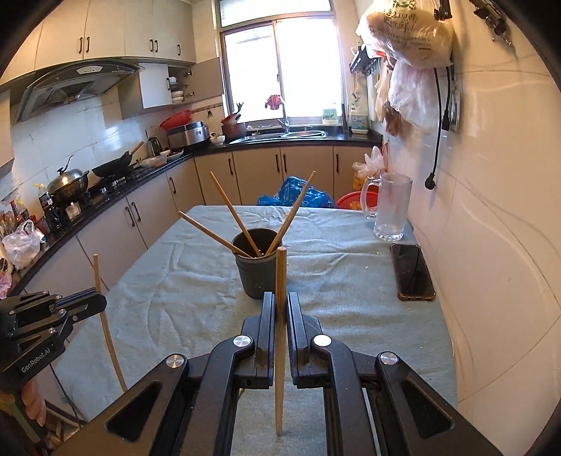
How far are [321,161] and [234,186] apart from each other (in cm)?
70.6

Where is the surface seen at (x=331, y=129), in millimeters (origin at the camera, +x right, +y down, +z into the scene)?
(481, -985, 1663)

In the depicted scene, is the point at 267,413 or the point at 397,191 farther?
the point at 397,191

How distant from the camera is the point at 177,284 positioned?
41.7 centimetres

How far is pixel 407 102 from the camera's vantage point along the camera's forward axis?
0.467m

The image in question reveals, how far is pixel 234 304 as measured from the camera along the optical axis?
1.209 feet

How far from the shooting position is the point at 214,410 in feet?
0.149

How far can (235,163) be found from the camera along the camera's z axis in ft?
5.067

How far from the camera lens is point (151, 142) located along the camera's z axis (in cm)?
154.8

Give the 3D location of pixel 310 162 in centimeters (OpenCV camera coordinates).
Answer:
(23.8, -55.3, 142.0)

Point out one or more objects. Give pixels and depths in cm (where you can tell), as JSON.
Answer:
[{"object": "chopstick", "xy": [281, 274]}, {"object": "glass mug", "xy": [391, 207]}, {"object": "dark phone", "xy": [412, 272], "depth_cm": 36.9}, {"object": "dark cup", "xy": [261, 274], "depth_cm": 33.5}]

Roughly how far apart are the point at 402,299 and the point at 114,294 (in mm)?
613

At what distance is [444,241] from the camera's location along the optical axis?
0.495m

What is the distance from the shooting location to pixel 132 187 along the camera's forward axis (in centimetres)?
102.6

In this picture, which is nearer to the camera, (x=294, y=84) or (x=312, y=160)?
(x=312, y=160)

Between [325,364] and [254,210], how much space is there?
61.2 centimetres

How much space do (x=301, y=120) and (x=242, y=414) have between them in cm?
210.2

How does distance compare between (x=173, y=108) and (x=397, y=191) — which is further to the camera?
(x=173, y=108)
